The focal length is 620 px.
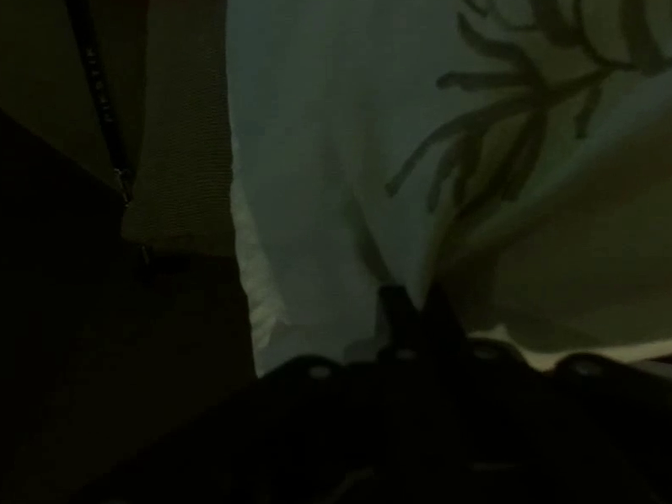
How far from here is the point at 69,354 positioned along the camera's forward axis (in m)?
1.25

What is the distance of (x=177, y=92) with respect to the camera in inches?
38.63

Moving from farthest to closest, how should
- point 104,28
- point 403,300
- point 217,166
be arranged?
point 104,28 → point 217,166 → point 403,300

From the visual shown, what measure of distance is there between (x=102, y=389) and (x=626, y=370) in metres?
1.25

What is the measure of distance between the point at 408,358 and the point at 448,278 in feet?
0.15

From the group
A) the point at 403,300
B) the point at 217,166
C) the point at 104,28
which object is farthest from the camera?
the point at 104,28

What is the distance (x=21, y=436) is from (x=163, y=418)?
288 millimetres

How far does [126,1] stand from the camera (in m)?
1.08

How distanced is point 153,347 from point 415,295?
3.805ft

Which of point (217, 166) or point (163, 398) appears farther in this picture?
point (163, 398)

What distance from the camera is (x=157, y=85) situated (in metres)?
1.03

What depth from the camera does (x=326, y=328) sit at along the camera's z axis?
0.554 ft

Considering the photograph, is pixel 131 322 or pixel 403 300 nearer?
pixel 403 300

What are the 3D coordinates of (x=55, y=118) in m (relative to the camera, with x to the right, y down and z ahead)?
(-0.543, -0.259, 1.168)

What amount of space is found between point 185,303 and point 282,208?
1.12 m

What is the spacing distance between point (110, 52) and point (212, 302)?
1.677 ft

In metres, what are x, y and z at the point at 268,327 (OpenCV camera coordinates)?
(-0.019, 0.021, 0.174)

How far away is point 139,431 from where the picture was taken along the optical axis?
118.2 cm

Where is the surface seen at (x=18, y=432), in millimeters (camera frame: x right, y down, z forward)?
(-623, 355, 1178)

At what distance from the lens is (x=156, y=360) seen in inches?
48.24

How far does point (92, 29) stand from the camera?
3.493 ft

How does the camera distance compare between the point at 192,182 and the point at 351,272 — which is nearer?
the point at 351,272

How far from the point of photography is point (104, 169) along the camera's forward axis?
125.9 cm
